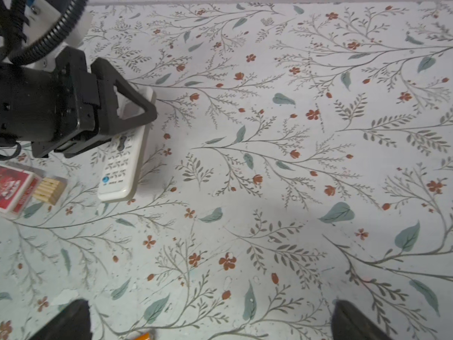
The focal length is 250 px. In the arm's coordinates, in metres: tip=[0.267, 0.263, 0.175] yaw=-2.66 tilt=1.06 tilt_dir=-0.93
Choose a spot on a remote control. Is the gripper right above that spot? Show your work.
Remote control: pixel (126, 145)
Spot straight below the gripper: (257, 331)
Gap right in the picture ≈ -0.116 m
Gap up in the picture ≈ 0.164 m
Picture right, in the arm's axes = (cos(yaw), sin(yaw)) = (cos(-2.66), sin(-2.66)) = (-0.886, -0.463)
Picture up, in the arm's axes = (-sin(yaw), cos(yaw)) = (0.463, -0.886)
Move = gap right * picture right + gap up * picture up = -0.116 * (-0.886, -0.463) + 0.164 * (0.463, -0.886) = (0.179, -0.092) m
Target = tip + move = (0.267, 0.263) + (0.179, -0.092) = (0.446, 0.171) m
Distance to move = sqrt(0.179^2 + (-0.092)^2) = 0.201 m
Lined up (within 0.02 m)? 0.201 >= 0.02, so no
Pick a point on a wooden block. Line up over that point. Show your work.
Wooden block: pixel (47, 193)
Spot straight below the gripper: (257, 331)
Gap right in the picture ≈ -0.260 m
Gap up in the picture ≈ 0.153 m
Picture right, in the arm's axes = (cos(yaw), sin(yaw)) = (cos(-2.66), sin(-2.66)) = (-0.886, -0.463)
Picture up, in the arm's axes = (-sin(yaw), cos(yaw)) = (0.463, -0.886)
Move = gap right * picture right + gap up * picture up = -0.260 * (-0.886, -0.463) + 0.153 * (0.463, -0.886) = (0.301, -0.015) m
Target = tip + move = (0.267, 0.263) + (0.301, -0.015) = (0.568, 0.248) m
Distance to move = sqrt(0.301^2 + (-0.015)^2) = 0.301 m
Lined up to begin with (within 0.02 m)? 0.301 >= 0.02, so no
